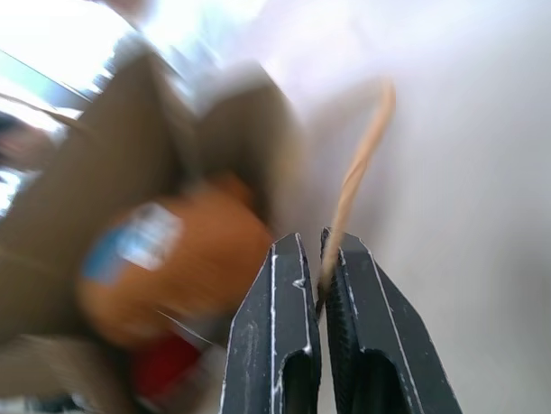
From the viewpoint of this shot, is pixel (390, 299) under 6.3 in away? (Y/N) Y
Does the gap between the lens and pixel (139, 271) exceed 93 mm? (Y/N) Y
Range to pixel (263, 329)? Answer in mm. 61 mm
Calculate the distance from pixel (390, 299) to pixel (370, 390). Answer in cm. 1.6 cm
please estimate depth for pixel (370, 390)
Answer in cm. 6.1 cm
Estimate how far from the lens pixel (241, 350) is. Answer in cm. 5.9 cm
